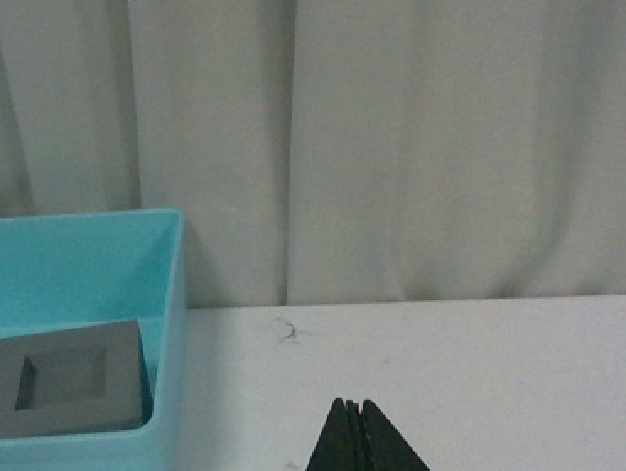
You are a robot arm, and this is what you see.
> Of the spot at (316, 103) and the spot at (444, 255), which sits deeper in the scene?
The spot at (444, 255) is farther.
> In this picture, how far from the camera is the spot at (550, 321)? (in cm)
It's about 56.8 cm away.
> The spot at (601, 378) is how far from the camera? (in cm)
The depth is 51.0 cm.
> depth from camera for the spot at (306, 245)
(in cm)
The depth is 54.8 cm.
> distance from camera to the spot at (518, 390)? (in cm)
It's roughly 49.7 cm from the lens.
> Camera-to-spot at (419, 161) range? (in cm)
The spot at (419, 161) sits about 51.8 cm away.
